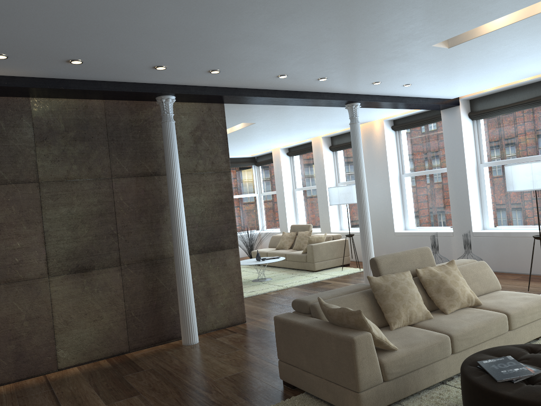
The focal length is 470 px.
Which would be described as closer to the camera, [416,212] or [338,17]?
[338,17]

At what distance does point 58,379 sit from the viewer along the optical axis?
470 cm

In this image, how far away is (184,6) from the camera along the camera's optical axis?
334 cm

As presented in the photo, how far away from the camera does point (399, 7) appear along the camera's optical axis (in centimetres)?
375

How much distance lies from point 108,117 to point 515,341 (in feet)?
15.6

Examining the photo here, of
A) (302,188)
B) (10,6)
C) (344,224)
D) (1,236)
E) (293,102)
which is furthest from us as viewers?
(302,188)

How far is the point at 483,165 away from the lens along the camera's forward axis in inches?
324

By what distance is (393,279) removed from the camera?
4.13 m

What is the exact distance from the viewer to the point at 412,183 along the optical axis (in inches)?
378

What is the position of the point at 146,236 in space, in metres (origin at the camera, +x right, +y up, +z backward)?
(-1.47, -0.40, -5.52)

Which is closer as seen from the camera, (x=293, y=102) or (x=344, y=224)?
(x=293, y=102)

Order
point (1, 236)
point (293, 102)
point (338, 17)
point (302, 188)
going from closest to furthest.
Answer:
point (338, 17), point (1, 236), point (293, 102), point (302, 188)

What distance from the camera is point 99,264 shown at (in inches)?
206

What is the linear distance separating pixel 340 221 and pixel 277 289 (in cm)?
388

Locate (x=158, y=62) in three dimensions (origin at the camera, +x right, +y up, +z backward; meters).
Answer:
(-1.08, 1.35, -4.52)

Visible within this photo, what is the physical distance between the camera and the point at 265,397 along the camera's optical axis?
147 inches

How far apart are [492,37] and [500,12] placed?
0.72 meters

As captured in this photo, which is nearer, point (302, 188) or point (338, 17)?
point (338, 17)

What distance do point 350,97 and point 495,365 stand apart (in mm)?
4610

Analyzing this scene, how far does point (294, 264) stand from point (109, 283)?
5516 millimetres

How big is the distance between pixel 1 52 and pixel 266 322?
418cm

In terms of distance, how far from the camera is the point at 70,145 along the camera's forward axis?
5.12 metres

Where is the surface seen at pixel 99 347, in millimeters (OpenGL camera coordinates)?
(-1893, -1595, -5172)
